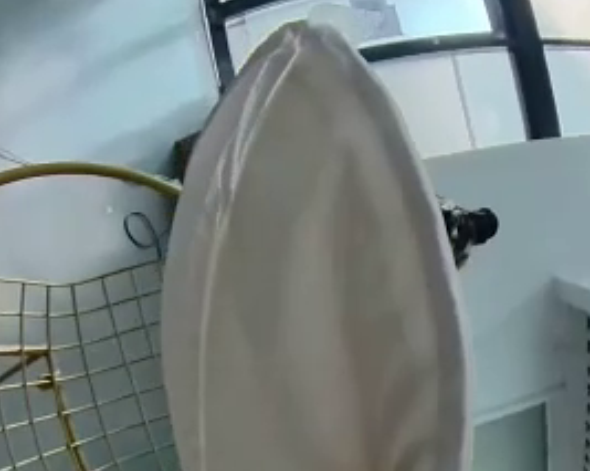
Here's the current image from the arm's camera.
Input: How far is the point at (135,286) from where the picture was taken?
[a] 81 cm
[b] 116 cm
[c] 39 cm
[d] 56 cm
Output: b
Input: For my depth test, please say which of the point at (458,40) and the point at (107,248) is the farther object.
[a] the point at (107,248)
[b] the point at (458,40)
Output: b
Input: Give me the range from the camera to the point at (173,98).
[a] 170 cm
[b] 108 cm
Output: a
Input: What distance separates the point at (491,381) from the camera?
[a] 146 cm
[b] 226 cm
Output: b
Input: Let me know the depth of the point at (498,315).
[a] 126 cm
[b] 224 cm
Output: b
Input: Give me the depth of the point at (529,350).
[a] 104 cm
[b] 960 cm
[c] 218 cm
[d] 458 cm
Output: c
